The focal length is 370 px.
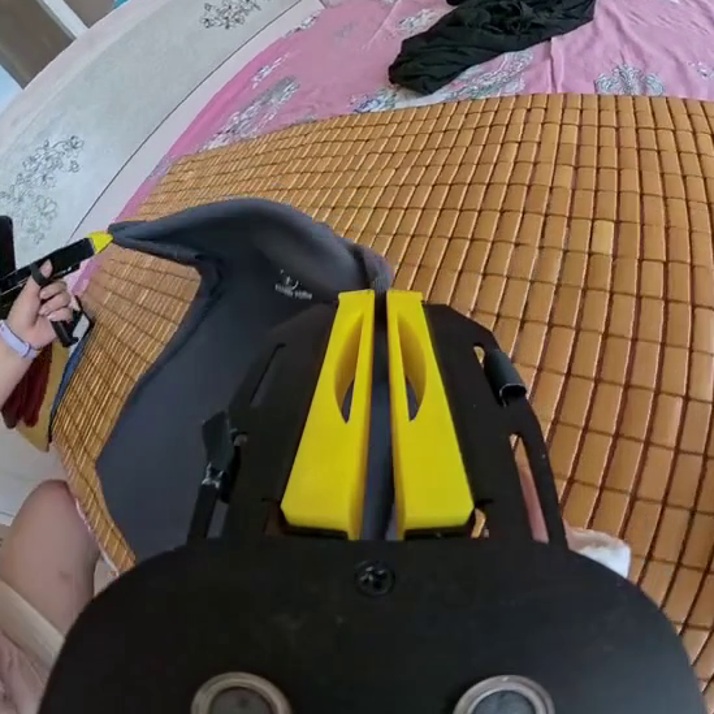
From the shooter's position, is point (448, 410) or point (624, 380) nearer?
point (448, 410)

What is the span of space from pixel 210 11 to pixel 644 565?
1755 millimetres

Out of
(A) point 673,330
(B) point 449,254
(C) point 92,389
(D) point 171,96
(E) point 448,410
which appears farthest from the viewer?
(D) point 171,96

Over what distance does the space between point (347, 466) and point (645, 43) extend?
731 mm

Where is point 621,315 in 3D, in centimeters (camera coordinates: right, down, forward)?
(21.4, -2.6, 25.0)

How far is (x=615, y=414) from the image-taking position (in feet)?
0.756

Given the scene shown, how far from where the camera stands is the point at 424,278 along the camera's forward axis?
36.1 cm

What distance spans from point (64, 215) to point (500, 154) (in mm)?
1184

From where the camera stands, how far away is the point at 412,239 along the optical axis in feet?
1.272

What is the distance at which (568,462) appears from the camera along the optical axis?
23.8 cm

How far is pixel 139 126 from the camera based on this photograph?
92.1 centimetres

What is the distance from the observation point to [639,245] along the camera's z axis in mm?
257

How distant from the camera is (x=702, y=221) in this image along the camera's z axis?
22.8cm

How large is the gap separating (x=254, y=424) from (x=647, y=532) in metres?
0.266

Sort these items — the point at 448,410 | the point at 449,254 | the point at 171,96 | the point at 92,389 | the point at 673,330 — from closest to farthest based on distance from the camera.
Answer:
1. the point at 448,410
2. the point at 673,330
3. the point at 449,254
4. the point at 92,389
5. the point at 171,96

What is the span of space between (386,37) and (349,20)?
1.368 feet

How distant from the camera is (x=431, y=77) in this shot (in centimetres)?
47.9

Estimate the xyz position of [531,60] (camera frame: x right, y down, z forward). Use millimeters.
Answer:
(284, -470, 421)

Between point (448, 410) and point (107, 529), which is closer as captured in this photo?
point (448, 410)

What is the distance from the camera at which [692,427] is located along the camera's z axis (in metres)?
0.195

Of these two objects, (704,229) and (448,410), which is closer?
(448,410)

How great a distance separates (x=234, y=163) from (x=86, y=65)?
2.449 ft

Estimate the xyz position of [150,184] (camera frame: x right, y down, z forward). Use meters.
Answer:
(-0.671, -0.520, 0.974)
